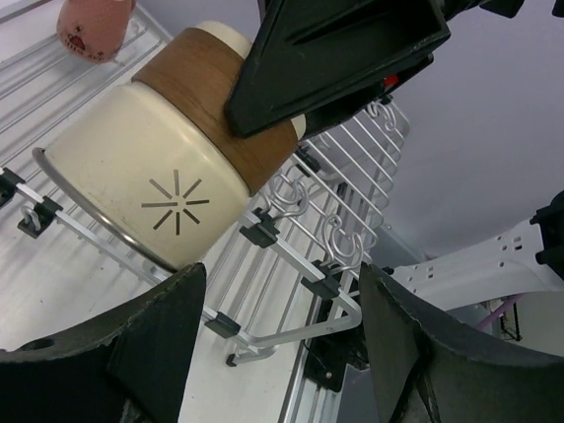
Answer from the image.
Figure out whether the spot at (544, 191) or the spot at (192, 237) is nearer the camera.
the spot at (192, 237)

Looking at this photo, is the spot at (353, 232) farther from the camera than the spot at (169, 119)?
yes

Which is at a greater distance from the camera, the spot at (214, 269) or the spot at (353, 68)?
the spot at (214, 269)

